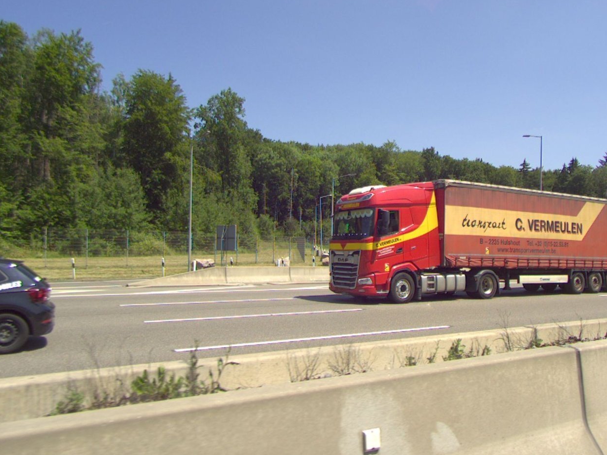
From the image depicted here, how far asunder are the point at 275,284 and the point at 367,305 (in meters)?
7.82

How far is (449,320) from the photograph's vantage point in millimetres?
10830

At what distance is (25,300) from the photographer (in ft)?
24.4

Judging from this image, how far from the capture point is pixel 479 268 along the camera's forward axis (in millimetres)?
17688

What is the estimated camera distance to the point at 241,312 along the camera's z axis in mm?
11851

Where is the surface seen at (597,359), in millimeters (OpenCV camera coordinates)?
(2090, 901, 3342)

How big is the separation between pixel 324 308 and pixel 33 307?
7062 mm

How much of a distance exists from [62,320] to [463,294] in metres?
13.5

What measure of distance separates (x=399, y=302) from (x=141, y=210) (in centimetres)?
3938

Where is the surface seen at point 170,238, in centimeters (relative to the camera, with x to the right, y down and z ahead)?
(-1409, 123, 5153)

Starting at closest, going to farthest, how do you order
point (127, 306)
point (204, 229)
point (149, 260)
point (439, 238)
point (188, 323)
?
point (127, 306)
point (188, 323)
point (439, 238)
point (149, 260)
point (204, 229)

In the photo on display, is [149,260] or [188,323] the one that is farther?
[149,260]

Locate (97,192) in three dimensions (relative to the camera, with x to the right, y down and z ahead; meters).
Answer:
(-18.12, -2.95, 43.00)

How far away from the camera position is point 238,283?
843 inches

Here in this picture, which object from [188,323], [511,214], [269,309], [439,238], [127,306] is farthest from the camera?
[511,214]

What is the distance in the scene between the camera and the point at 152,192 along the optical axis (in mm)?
62203

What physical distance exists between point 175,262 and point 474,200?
930 inches

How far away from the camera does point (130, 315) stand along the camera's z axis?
26.9ft

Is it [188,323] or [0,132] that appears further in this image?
[0,132]

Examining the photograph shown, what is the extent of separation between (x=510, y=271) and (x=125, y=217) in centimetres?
3687

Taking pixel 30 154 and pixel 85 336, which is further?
pixel 30 154

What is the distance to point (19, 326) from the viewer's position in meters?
7.37

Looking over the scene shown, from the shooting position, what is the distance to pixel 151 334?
8524mm
